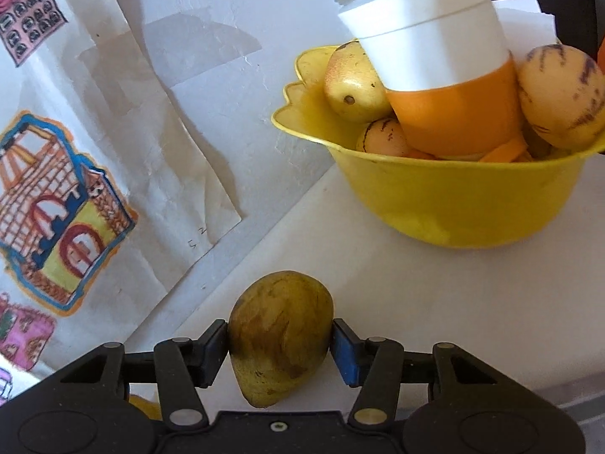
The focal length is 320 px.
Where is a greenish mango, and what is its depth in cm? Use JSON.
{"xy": [281, 337], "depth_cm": 12.0}
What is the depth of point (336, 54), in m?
0.181
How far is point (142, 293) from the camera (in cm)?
19.5
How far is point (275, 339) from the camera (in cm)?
12.0
